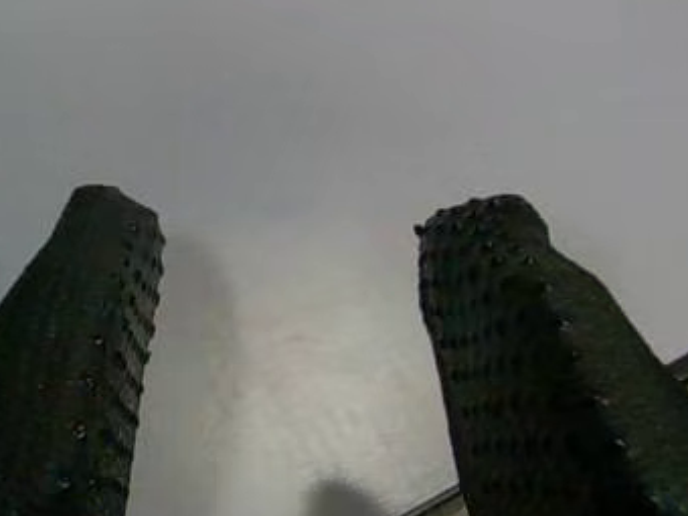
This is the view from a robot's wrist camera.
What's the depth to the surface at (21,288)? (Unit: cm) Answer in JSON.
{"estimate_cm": 7.6}

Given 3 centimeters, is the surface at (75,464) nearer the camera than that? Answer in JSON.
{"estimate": false}

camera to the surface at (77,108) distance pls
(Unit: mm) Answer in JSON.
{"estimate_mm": 148}

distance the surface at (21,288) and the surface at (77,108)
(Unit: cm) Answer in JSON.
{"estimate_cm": 8.1}

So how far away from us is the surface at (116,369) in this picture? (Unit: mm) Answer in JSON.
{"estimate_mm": 70}

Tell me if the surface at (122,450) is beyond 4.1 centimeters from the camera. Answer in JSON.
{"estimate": true}

